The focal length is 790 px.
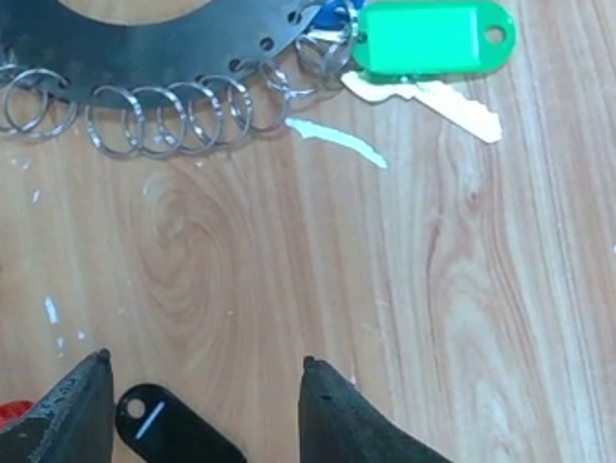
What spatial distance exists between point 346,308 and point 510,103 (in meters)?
0.077

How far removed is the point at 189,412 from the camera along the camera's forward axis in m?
0.242

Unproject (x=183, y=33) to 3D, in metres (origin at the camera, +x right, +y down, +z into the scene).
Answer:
(-0.040, -0.062, 0.251)

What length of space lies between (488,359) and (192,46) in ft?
0.431

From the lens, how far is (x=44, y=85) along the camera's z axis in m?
0.255

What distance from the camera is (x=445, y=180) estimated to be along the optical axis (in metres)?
0.243

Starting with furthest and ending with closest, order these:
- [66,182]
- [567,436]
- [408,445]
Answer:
[66,182] → [567,436] → [408,445]

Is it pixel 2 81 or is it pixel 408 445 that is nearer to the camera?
pixel 408 445

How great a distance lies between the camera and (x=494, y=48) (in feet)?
0.799

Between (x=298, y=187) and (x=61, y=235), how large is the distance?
7.9 centimetres

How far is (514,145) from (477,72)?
0.024 meters

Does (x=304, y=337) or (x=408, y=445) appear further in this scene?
(x=304, y=337)

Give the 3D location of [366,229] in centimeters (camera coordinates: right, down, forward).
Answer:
(1.7, 0.0, 24.4)

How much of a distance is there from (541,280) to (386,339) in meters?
0.048

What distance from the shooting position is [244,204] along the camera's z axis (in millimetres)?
249

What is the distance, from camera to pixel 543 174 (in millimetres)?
241

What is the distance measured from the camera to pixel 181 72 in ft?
0.822

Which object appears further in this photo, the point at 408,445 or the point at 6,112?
the point at 6,112

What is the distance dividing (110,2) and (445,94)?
0.112 metres

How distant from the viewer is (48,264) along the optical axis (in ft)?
0.831

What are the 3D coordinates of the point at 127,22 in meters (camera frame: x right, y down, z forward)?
(-0.060, -0.068, 0.258)

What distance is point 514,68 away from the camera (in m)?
0.244

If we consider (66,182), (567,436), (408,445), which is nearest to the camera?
(408,445)
